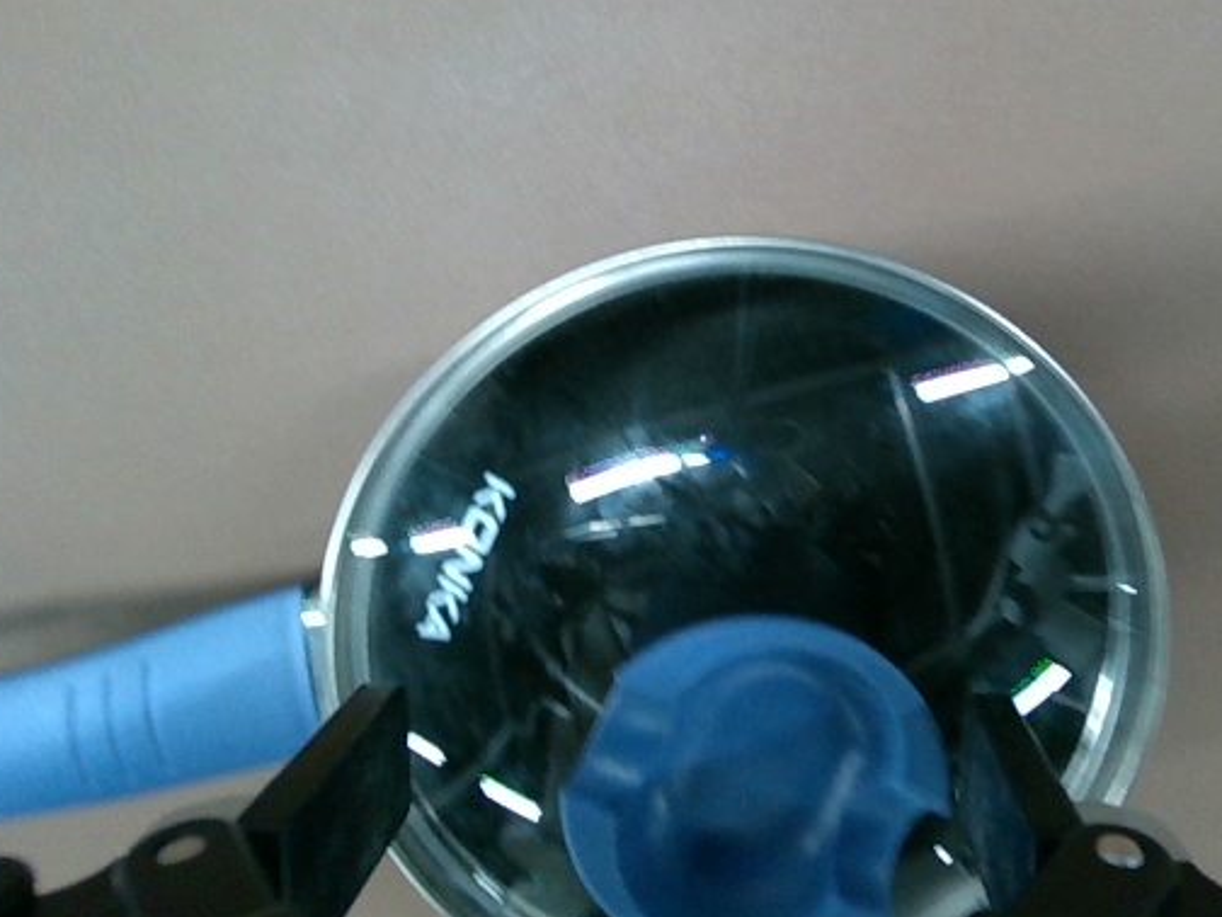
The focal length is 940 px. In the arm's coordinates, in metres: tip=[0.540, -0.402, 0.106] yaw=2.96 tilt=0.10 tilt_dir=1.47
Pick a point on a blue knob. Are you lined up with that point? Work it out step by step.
Blue knob: pixel (752, 782)
Spot straight below the gripper: (688, 708)
Offset right in the image: about 0.010 m
Offset up in the image: about -0.001 m
Image right, in the arm's axes = (cos(yaw), sin(yaw)) = (cos(2.96), sin(2.96)) = (-0.984, 0.181)
Image up, in the arm's axes = (-sin(yaw), cos(yaw)) = (-0.181, -0.984)
Move = offset right * image right + offset up * image up = 0.010 * (-0.984, 0.181) + (-0.001) * (-0.181, -0.984) = (-0.010, 0.003) m
Goal = tip + move = (0.540, -0.402) + (-0.010, 0.003) = (0.530, -0.399) m
Length of the move = sqrt((-0.010)^2 + 0.003^2) = 0.010 m
Lined up (within 0.02 m)? 0.010 < 0.02, so yes
